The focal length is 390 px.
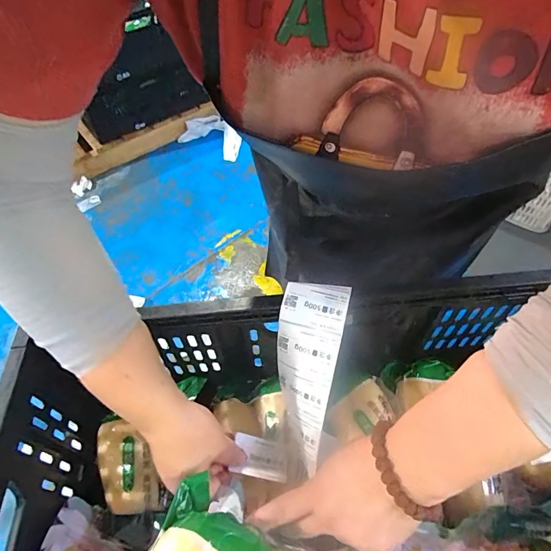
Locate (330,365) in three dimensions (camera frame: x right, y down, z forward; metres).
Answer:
(0.050, 0.083, 0.363)

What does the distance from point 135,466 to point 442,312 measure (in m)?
0.37

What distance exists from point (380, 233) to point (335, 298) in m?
0.31

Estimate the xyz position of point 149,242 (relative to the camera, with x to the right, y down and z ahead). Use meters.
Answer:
(-0.487, -0.127, 1.523)

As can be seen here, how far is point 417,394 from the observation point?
0.47 metres

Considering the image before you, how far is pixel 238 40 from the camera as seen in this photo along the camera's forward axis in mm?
228

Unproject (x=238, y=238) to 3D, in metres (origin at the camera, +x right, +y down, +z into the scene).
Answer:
(-0.150, -0.148, 1.580)

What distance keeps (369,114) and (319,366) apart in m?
0.22

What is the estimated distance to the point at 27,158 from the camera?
0.824 feet

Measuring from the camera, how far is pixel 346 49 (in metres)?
0.22

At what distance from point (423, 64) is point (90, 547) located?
0.45 m

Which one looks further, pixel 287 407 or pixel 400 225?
pixel 400 225

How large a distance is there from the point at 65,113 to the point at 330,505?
1.132ft

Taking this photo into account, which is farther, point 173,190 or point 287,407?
point 173,190

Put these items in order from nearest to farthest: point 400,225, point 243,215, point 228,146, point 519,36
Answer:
point 519,36, point 400,225, point 243,215, point 228,146

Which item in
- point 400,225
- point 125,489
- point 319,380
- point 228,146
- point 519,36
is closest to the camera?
point 519,36

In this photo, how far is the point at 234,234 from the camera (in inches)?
62.82

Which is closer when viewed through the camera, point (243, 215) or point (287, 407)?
point (287, 407)

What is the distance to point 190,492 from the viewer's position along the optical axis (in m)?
0.32

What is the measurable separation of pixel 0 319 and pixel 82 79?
4.555 feet

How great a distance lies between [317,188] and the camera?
638 millimetres

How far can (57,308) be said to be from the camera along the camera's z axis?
0.28m

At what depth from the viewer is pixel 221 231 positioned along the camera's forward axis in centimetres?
160.8
